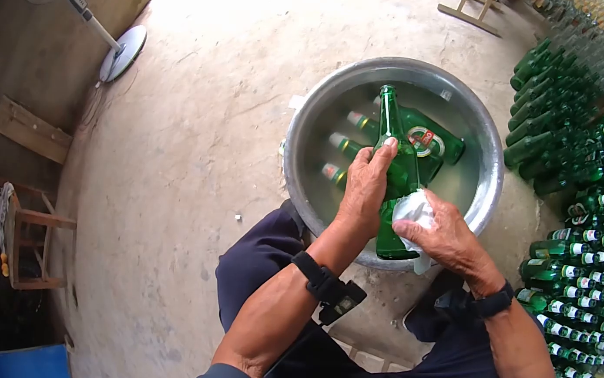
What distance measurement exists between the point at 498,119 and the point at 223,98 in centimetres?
104.6

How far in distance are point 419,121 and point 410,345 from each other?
687 mm

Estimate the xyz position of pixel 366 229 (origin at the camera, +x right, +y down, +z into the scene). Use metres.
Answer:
(0.079, 0.050, 0.323)

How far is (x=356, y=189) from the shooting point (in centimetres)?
32.4

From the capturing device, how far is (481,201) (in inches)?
18.11

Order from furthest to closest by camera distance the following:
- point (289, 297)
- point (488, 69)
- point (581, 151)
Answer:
point (488, 69), point (581, 151), point (289, 297)

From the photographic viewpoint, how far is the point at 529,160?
2.111 feet

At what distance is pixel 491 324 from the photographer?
0.246 meters

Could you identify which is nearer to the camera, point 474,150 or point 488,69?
point 474,150

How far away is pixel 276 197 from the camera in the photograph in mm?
854

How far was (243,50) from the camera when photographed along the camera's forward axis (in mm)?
997

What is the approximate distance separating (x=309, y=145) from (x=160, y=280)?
2.535 feet

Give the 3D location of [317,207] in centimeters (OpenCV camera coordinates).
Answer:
(3.2, 3.6, 54.3)

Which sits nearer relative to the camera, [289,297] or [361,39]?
[289,297]

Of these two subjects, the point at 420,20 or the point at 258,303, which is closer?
the point at 258,303

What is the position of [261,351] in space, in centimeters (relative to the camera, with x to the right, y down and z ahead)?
(-5.7, 19.1, 27.5)

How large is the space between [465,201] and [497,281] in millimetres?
339

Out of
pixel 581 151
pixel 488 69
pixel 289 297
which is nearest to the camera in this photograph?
pixel 289 297

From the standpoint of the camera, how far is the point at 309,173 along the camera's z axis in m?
0.569

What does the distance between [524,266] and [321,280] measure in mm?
795

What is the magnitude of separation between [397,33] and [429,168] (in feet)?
2.324

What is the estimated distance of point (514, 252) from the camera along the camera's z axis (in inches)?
27.07

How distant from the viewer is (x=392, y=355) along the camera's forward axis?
686mm
